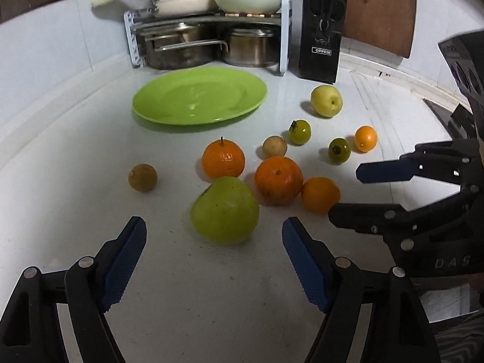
- the brown fruit near <142, 177>, width
No need to be exact.
- 3 cm
- Which is nearer in depth, the yellow apple near <326, 101> or the black knife block near <321, 37>?
- The yellow apple
- depth of the big green apple near <225, 210>
No need to be exact.
- 13 cm
- Camera-to-empty green plate near <199, 97> range? No need to be exact.
- 35 cm
